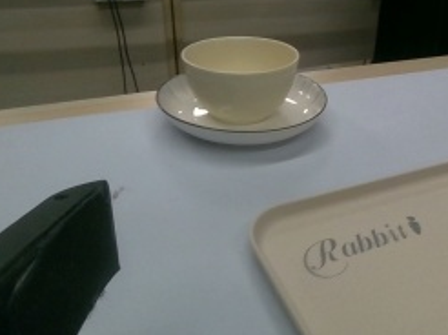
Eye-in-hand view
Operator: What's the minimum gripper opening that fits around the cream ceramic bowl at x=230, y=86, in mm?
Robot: 100 mm
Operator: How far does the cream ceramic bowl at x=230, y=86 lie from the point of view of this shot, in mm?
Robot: 361 mm
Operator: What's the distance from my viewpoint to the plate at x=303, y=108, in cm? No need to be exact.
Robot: 43 cm
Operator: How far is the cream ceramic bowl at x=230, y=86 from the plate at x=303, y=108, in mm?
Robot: 99 mm
